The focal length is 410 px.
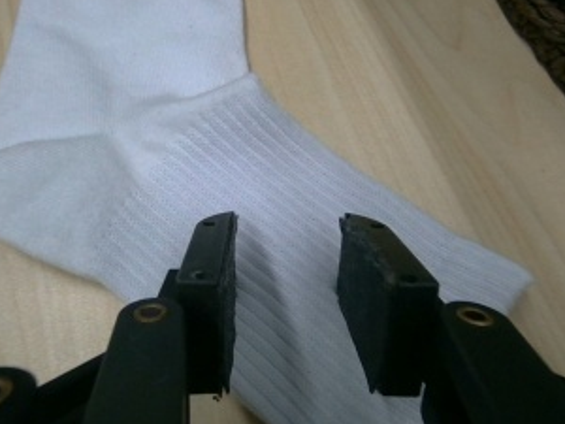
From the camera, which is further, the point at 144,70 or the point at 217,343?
the point at 144,70

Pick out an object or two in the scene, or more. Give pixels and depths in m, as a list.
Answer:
- ribbed cuff (302,302): 0.104 m

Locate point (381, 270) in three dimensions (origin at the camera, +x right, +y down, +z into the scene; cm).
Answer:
(1.7, 1.0, 7.2)

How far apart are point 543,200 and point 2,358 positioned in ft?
0.52

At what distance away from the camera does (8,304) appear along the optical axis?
0.336 feet

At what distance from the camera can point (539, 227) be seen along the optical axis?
0.13 m

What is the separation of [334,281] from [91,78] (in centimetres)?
10.4

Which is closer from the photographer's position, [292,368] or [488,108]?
[292,368]

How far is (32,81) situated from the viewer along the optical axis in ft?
0.43

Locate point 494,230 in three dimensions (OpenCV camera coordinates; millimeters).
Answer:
(61, 6, 125)

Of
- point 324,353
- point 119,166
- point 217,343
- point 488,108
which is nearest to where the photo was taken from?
point 217,343

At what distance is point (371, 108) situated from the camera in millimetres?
139

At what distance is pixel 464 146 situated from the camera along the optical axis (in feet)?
0.45

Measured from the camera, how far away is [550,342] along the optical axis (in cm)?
11.3

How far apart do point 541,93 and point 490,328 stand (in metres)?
0.12

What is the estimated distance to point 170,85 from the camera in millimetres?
135

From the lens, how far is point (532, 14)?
147 millimetres

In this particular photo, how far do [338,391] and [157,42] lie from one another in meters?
0.13
